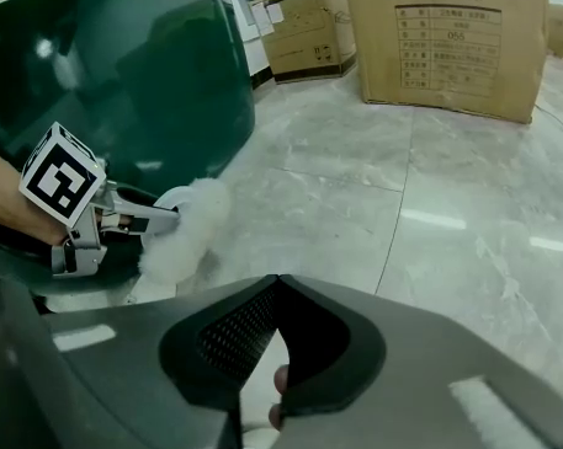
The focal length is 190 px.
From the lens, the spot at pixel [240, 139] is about 57.3cm away.
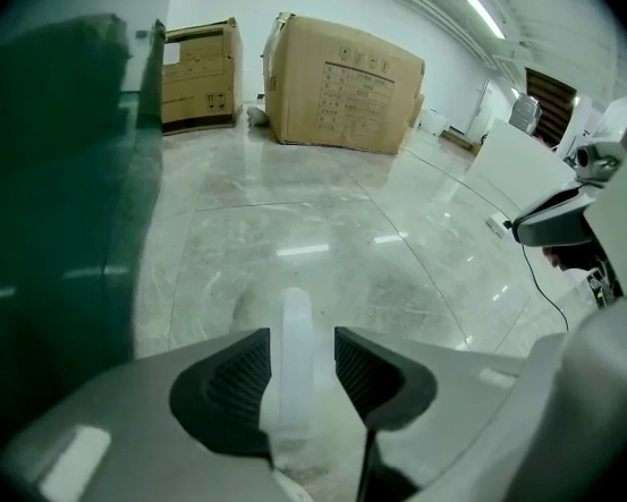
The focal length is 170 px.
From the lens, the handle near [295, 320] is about 19.5cm away.
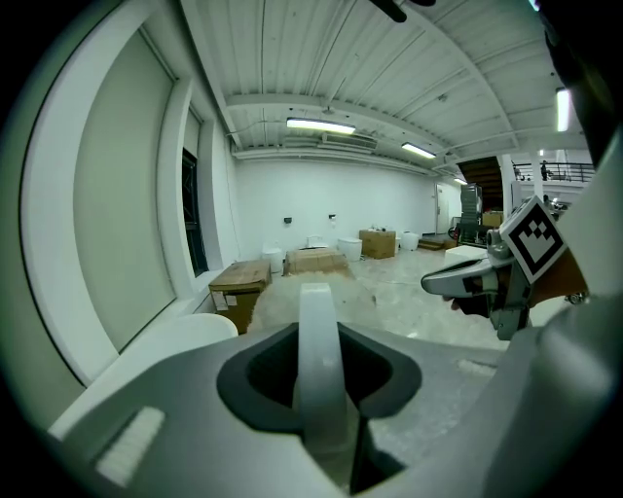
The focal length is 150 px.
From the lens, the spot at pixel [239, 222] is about 280.0cm away.
